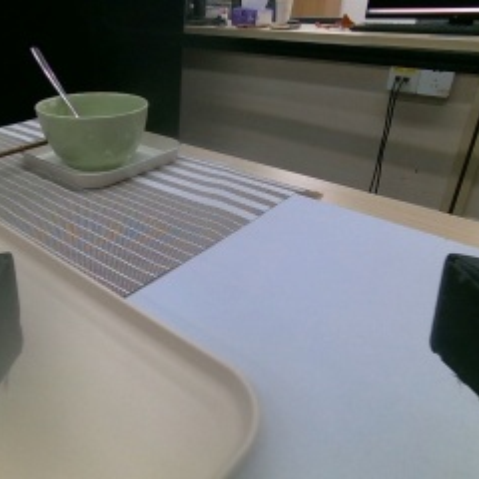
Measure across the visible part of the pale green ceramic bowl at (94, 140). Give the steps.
Physical size ≈ 9.9 cm
Edge pixels: (44, 131), (142, 131)
Size in pixels = 142 − 44 = 98 px
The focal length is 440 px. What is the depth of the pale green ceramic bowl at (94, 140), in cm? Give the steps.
Distance = focal length × physical size ÷ size in pixels = 440 × 9.9 ÷ 98 = 44.4 cm
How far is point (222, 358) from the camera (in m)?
0.230
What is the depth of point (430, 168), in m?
1.326
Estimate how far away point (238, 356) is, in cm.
23.2
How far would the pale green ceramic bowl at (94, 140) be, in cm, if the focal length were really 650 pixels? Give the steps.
Distance = focal length × physical size ÷ size in pixels = 650 × 9.9 ÷ 98 = 65.7 cm
